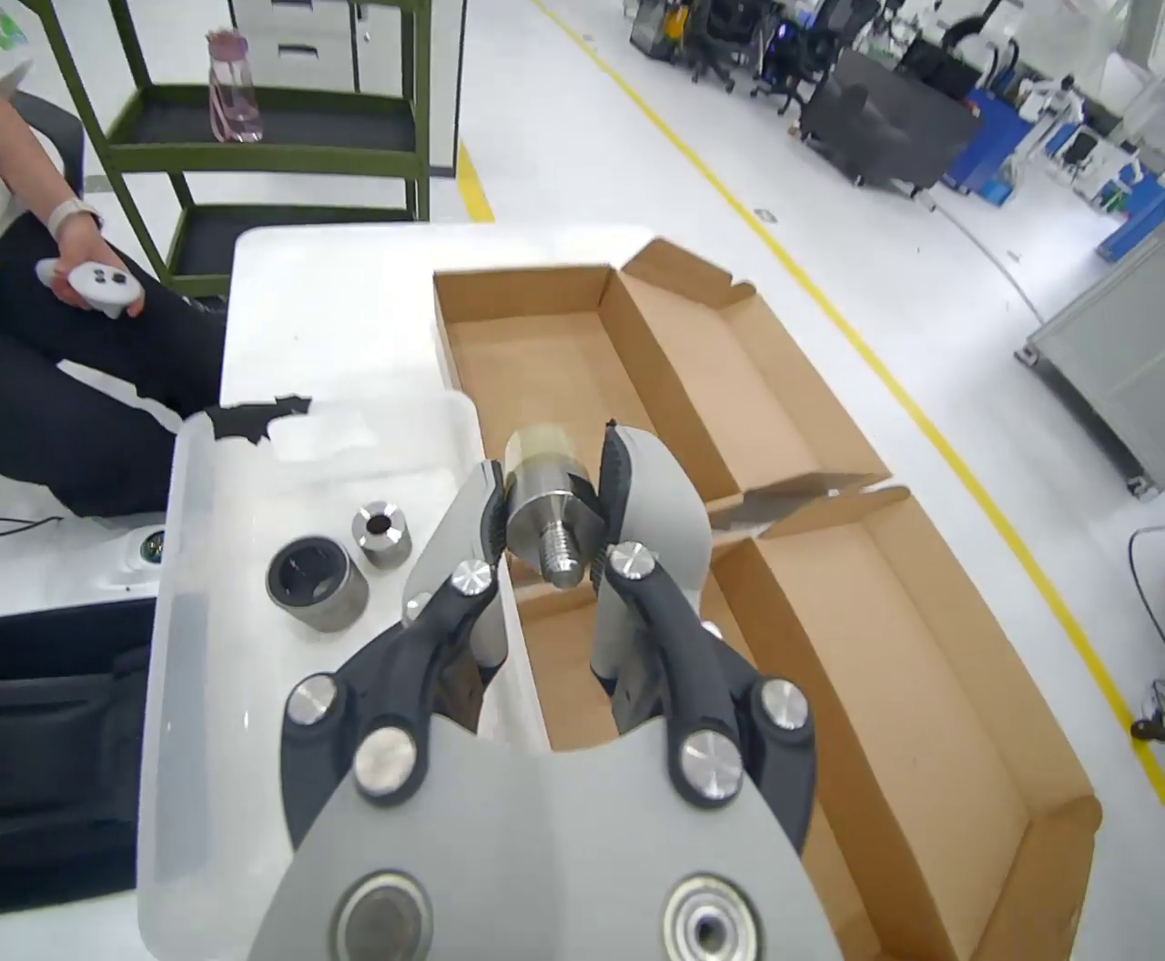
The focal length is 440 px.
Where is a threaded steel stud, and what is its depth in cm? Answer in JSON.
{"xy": [544, 514], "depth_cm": 10.8}
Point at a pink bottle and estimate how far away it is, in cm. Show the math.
Pixel: (232, 87)
Opposite edges: (208, 87), (253, 85)
Apparent size = sqrt((253 - 208)^2 + (87 - 85)^2) = 45 px
Physical size: about 9.2 cm
Depth = focal length * physical size / apparent size = 440 * 9.2 / 45 = 90.0 cm
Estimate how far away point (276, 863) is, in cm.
25.0
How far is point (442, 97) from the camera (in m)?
1.583
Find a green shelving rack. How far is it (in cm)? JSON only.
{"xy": [264, 156], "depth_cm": 86.9}
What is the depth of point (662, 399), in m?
0.461
